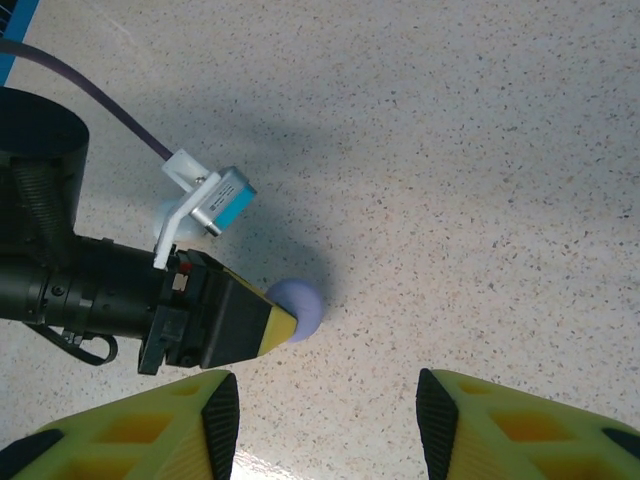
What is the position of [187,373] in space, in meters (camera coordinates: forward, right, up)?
(0.362, -0.124, -0.120)

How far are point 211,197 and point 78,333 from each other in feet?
0.366

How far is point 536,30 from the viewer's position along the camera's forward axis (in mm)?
326

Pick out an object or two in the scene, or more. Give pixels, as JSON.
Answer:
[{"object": "purple cable", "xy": [89, 89]}]

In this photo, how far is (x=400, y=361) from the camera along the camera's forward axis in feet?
0.984

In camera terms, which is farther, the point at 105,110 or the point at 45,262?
the point at 105,110

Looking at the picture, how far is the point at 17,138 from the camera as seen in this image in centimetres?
16.8

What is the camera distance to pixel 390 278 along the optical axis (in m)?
0.318

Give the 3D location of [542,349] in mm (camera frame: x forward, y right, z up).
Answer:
(270, 154, -73)

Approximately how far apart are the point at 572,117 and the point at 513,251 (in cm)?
11.5

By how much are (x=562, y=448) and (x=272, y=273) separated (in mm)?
310

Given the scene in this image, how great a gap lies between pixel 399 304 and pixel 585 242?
14.0 centimetres

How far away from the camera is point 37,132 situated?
0.177 metres

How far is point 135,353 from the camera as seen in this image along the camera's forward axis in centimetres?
38.7

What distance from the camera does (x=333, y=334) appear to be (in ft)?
1.060

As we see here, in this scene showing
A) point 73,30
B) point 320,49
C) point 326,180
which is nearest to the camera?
point 326,180

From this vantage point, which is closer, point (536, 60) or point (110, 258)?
point (110, 258)

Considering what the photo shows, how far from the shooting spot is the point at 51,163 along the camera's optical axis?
0.169 metres
